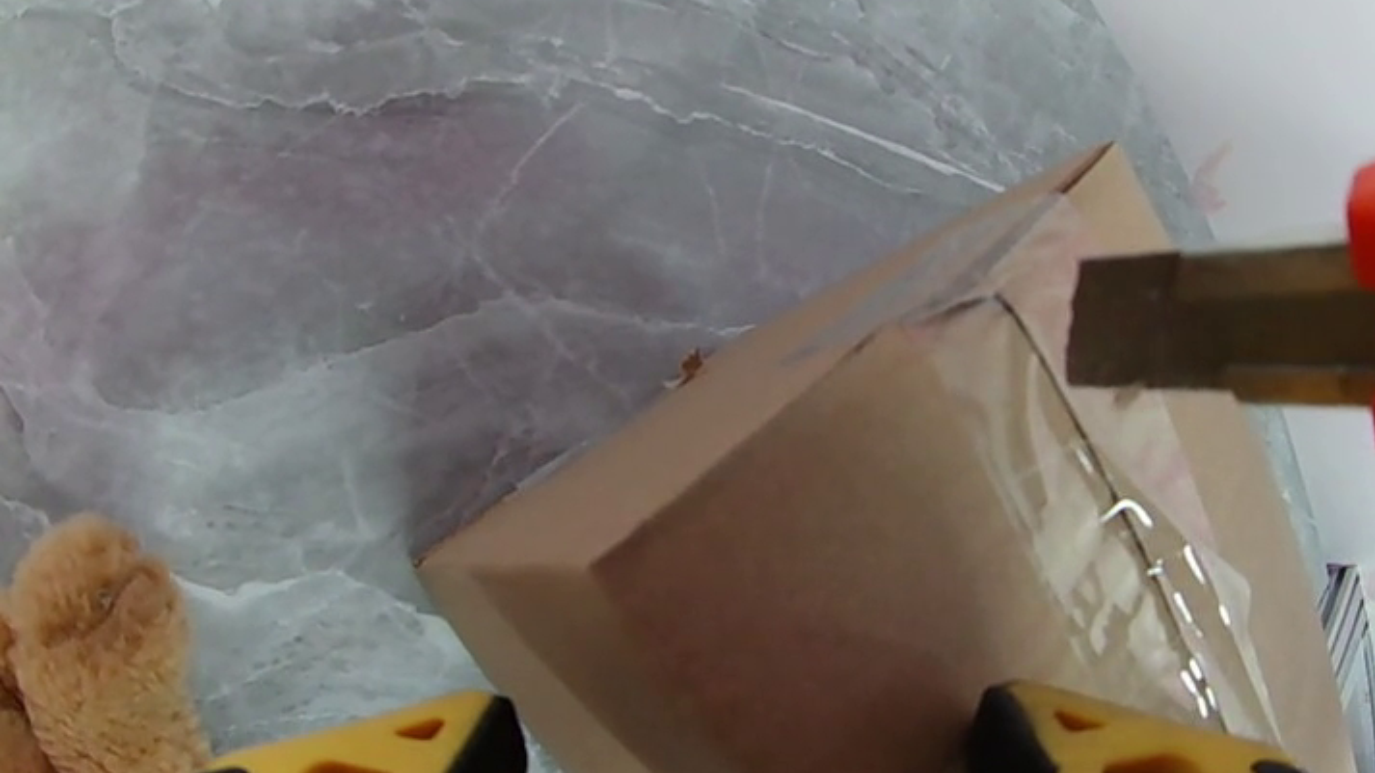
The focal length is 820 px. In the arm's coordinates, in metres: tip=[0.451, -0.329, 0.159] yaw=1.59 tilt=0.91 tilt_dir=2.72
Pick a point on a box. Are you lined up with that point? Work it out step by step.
Box: at (753, 613)
Spot straight below the gripper: (774, 726)
Gap right in the picture ≈ -0.009 m
Gap up in the picture ≈ 0.015 m
Picture right, in the arm's axes = (cos(yaw), sin(yaw)) = (cos(1.59), sin(1.59)) = (-0.019, 1.000)
Picture up, in the arm's axes = (-sin(yaw), cos(yaw)) = (-1.000, -0.019)
Move = gap right × picture right + gap up × picture up = -0.009 × (-0.019, 1.000) + 0.015 × (-1.000, -0.019) = (-0.015, -0.009) m
New position = tip + move = (0.451, -0.329) + (-0.015, -0.009) = (0.436, -0.338) m
Length of the move = √((-0.015)² + (-0.009)²) = 0.017 m
Lined up (within 0.02 m)? 0.017 < 0.02, so yes
